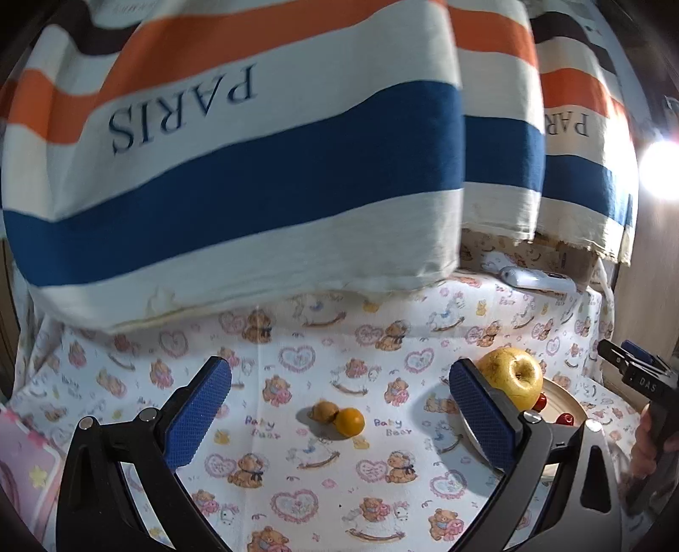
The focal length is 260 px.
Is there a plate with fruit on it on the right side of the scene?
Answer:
Yes, a plate holding fruit is on the right side.
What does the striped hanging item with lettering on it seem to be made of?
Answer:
It seems to be made of woven fabric.
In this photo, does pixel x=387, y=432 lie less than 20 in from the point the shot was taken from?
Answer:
Yes.
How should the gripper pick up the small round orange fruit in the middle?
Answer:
Grip gently to avoid squashing it.
